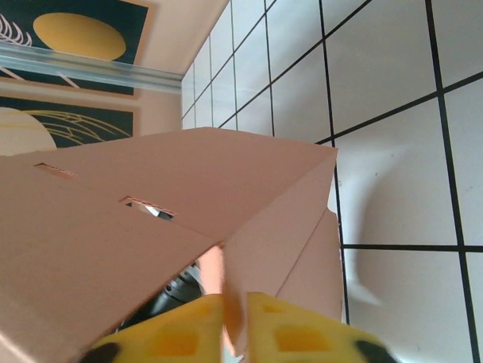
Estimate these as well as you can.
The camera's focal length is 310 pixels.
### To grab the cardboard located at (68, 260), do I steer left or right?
left

